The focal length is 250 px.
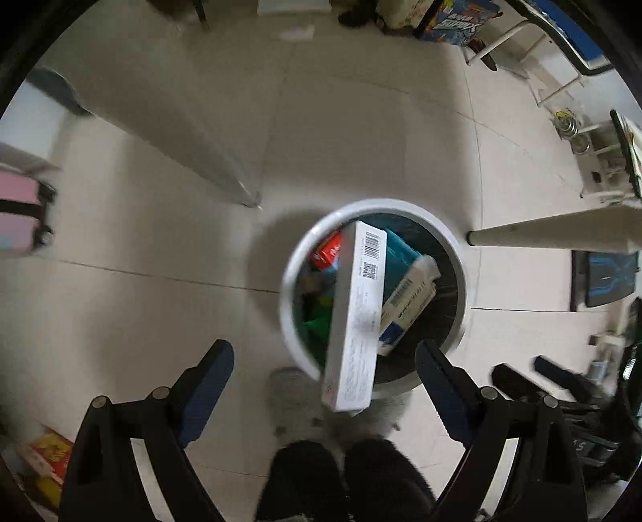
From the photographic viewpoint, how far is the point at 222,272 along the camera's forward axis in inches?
20.07

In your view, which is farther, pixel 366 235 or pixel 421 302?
pixel 421 302

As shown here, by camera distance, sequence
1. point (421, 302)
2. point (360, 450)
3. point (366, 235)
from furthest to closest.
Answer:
point (360, 450)
point (421, 302)
point (366, 235)

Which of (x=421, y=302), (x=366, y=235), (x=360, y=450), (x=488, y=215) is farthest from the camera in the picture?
(x=488, y=215)

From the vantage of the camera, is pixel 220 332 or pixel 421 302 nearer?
pixel 421 302

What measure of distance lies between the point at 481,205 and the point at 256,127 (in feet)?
2.076

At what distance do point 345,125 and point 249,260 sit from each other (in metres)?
0.398

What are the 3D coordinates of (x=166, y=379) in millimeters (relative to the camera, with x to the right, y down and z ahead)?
(-406, 276, 502)

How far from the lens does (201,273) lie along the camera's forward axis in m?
0.504

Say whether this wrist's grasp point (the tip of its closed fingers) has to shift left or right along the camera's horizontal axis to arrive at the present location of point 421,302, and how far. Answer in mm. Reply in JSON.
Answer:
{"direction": "right", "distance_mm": 136}

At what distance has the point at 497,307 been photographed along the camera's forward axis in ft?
1.965

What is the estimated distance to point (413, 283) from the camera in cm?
31.3

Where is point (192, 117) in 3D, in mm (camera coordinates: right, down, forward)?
(-101, -120, 143)

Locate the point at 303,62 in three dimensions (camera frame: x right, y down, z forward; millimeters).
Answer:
(-55, -592, 504)

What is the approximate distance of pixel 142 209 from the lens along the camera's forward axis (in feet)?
1.556

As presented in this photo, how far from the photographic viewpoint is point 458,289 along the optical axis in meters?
0.296

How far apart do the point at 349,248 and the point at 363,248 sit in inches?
0.64

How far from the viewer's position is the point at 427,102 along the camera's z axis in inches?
21.50

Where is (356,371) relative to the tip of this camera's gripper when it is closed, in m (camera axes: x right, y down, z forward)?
(0.036, 0.070, 0.115)

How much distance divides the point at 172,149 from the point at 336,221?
19.0cm

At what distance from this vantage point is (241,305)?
51.8 centimetres

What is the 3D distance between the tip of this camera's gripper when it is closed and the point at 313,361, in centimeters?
17.1

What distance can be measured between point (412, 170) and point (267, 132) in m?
0.366

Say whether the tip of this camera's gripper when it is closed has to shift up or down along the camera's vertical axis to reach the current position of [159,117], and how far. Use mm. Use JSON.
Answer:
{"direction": "up", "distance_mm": 138}

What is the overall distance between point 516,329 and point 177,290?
993mm

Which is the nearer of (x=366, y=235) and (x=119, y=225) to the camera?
(x=366, y=235)

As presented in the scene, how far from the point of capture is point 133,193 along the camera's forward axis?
468mm
